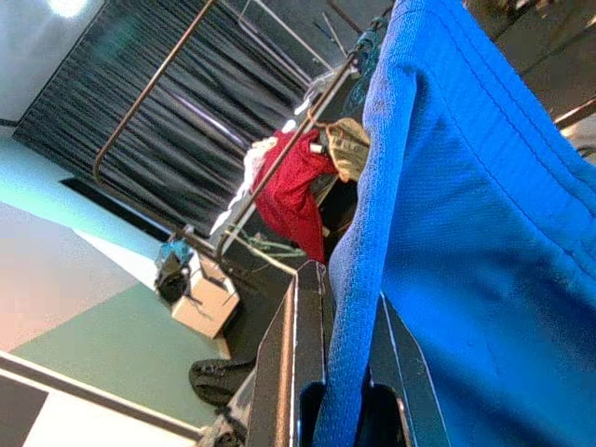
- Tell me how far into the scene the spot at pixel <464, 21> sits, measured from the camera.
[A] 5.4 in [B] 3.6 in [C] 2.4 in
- B
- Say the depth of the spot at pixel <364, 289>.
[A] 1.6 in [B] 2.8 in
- B
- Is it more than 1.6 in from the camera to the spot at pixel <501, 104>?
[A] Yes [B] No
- A
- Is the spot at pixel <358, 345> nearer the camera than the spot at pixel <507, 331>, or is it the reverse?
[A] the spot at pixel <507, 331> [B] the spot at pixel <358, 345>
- B
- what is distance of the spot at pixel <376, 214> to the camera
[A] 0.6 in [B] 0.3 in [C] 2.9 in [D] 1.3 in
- C
